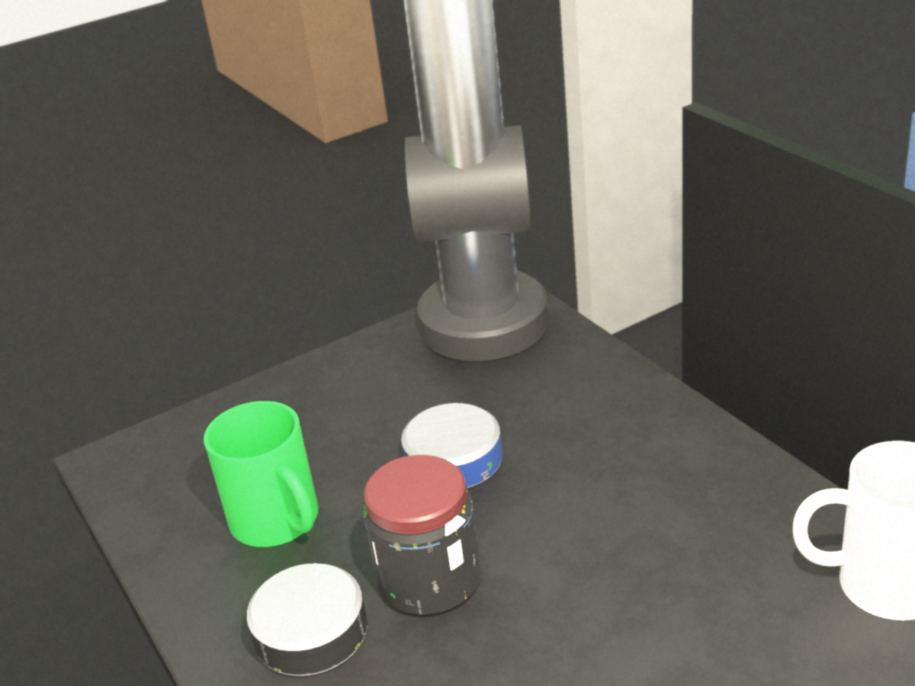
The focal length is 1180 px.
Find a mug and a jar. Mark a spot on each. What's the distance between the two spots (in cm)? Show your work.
Mug: at (263, 479), depth ≈ 93.2 cm
Jar: at (422, 534), depth ≈ 84.3 cm
Difference in the image plane ≈ 13.1 cm
Depth difference = 93.2 - 84.3 = 8.9 cm
Straight-line distance = sqrt(difference in the image plane^2 + depth difference^2) = sqrt(13.1^2 + 8.9^2) = 15.8 cm
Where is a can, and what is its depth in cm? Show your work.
Position in the image: (457, 439)
Opposite edges: (414, 417), (500, 461)
Size in the image = sqrt((500 - 414)^2 + (461 - 417)^2) = 97 px
Real size ≈ 8.6 cm
Distance from the camera = focal length * real size / size in the image = 1180 * 8.6 / 97 = 104.6 cm
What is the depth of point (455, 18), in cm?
100.2
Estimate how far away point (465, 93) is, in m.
1.035
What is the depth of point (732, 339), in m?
1.438
